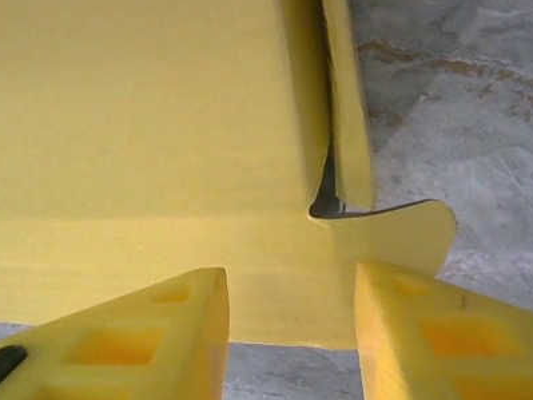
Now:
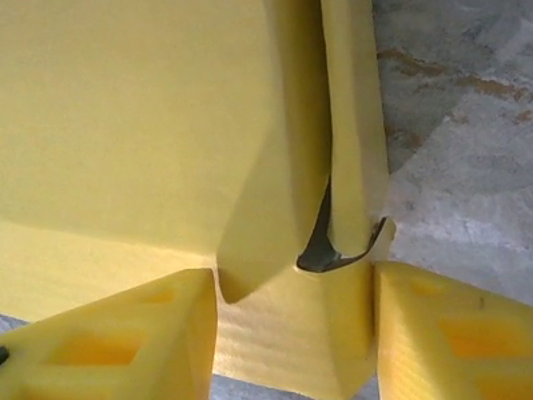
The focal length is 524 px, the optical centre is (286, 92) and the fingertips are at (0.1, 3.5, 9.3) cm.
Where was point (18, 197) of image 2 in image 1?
[37, 194]
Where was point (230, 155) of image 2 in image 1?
[244, 124]
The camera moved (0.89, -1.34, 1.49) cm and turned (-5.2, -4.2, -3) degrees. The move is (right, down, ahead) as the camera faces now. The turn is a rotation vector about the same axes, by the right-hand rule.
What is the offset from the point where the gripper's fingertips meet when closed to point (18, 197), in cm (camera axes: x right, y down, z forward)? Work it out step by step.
Same point in image 1: (37, 194)
Lens distortion: small
Corrected for the turn = (37, 194) rotated by (5.2, 4.2, 3) degrees = (82, 131)
Parallax in y = 131 - 197 = -66 px
Pixels from centre = 131 - 92 = 39 px
Depth = (focal length * move down - pixels from centre * move ahead) / parallax = (524 * (-1.34) - 39 * 1.49) / (-66) = (-702.16 - 58.11) / (-66) = -760.27 / (-66) = 11.5 cm
Right of the camera = (x - centre x) * depth / focal length = (18 - 286) * 11.5 / 524 = -5.9 cm
Down from the camera = (y - centre y) * depth / focal length = (197 - 92) * 11.5 / 524 = 2.3 cm
Offset = (right, down, depth) - fingertips = (-5.9, 2.3, 11.5) - (0.1, 3.5, 9.3) = (-6.0, -1.2, 2.2) cm
Would the fingertips close on that exact spot? no
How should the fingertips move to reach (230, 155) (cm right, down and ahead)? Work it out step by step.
Same point in image 1: (244, 124)
Lens distortion: small
Corrected for the turn = (244, 124) rotated by (5.2, 4.2, 3) degrees = (282, 75)
Parallax in y = 75 - 155 = -80 px
Pixels from centre = 75 - 92 = -17 px
Depth = (focal length * move down - pixels from centre * move ahead) / parallax = (524 * (-1.34) - (-17) * 1.49) / (-80) = (-702.16 - (-25.33)) / (-80) = -676.83 / (-80) = 8.5 cm
Right of the camera = (x - centre x) * depth / focal length = (230 - 286) * 8.5 / 524 = -0.9 cm
Down from the camera = (y - centre y) * depth / focal length = (155 - 92) * 8.5 / 524 = 1.0 cm
Offset = (right, down, depth) - fingertips = (-0.9, 1.0, 8.5) - (0.1, 3.5, 9.3) = (-1.0, -2.5, -0.8) cm
Would the fingertips close on that exact spot? no
